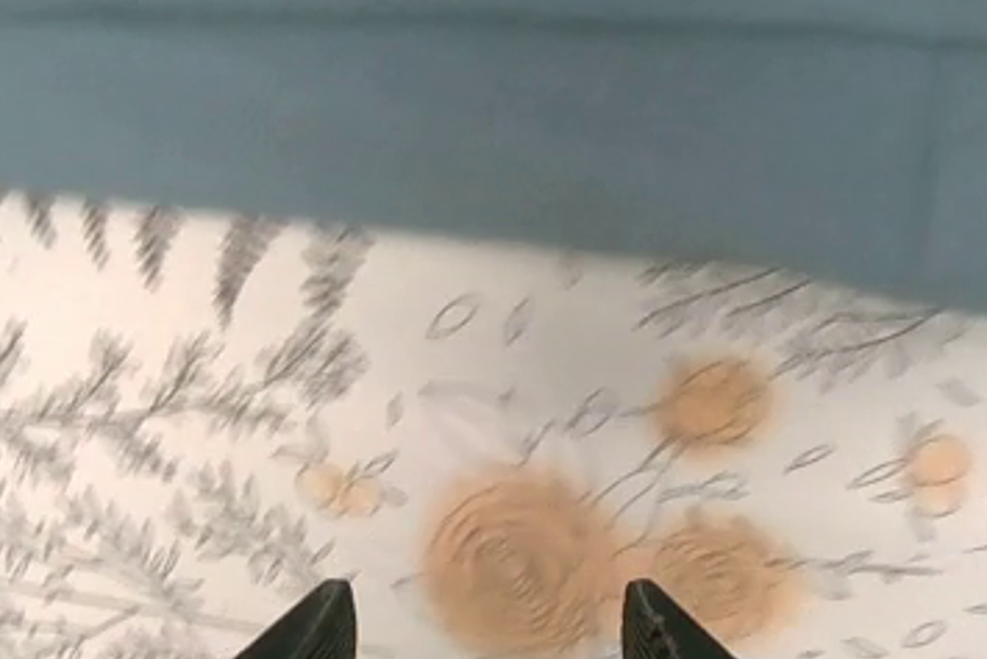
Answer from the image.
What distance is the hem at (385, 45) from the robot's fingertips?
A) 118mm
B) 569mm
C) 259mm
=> A)
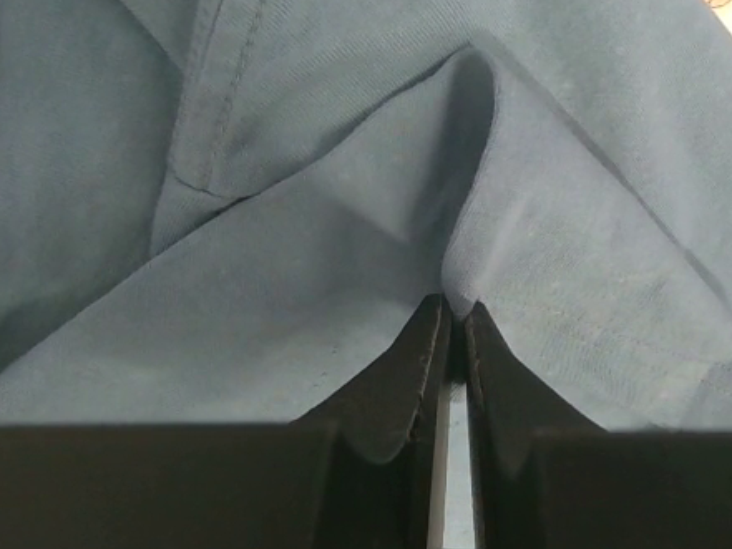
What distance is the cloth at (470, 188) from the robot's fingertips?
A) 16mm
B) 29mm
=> B)
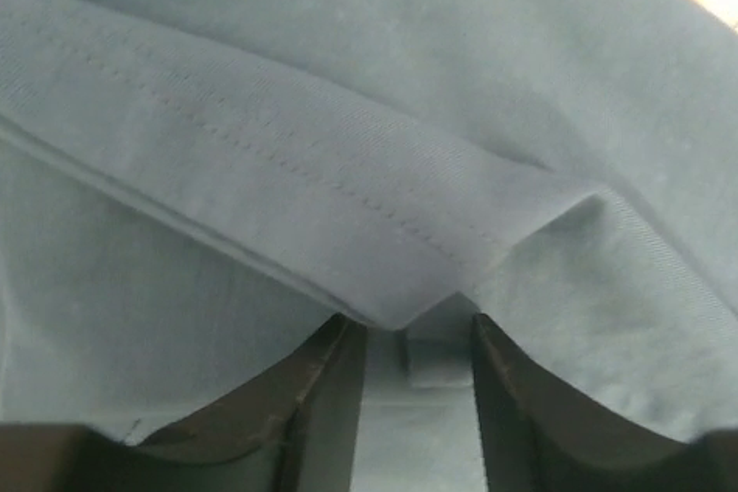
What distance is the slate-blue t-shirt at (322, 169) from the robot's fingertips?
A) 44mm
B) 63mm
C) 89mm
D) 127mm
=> A)
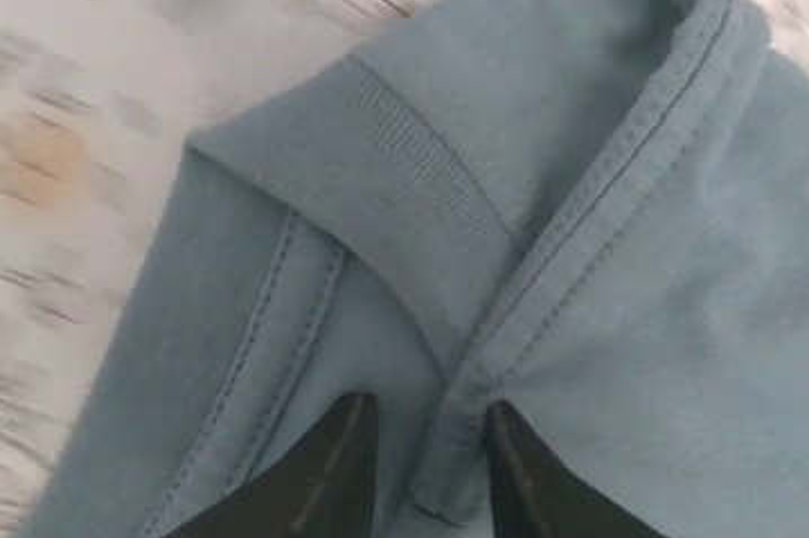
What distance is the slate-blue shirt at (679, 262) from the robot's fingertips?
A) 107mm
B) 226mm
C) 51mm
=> C)
